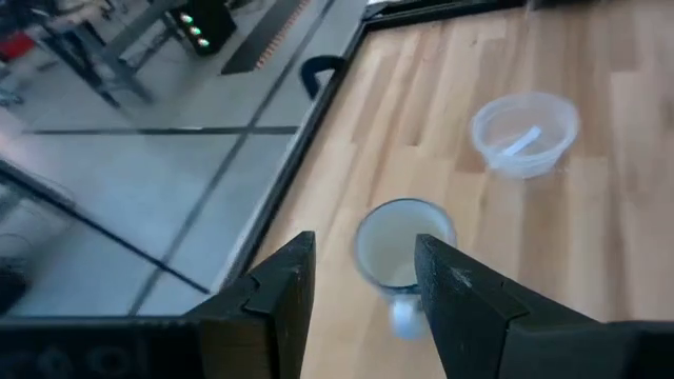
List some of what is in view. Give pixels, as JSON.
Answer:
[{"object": "glass mug", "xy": [402, 253]}]

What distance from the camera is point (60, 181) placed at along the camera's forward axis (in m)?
2.665

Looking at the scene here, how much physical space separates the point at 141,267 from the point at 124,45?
2.134 meters

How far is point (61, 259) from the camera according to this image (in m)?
2.025

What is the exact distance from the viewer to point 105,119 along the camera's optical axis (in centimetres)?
308.5

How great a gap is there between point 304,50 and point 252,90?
20.11 inches

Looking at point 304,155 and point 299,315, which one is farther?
point 304,155

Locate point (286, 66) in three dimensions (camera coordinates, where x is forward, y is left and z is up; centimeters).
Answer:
(253.6, 39.3, 93.8)

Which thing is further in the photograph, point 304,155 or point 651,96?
point 304,155

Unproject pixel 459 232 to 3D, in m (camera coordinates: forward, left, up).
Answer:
(0.389, -0.137, -0.045)

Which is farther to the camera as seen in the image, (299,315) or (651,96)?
(651,96)

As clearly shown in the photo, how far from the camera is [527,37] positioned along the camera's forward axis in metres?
0.544

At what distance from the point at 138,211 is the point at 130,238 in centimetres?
20.0

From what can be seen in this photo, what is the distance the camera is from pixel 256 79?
2574 millimetres

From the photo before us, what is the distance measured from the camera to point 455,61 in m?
0.572

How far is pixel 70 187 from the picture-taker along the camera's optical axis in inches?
100.66

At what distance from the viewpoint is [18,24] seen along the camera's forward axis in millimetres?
2607

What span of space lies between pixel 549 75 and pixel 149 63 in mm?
3927
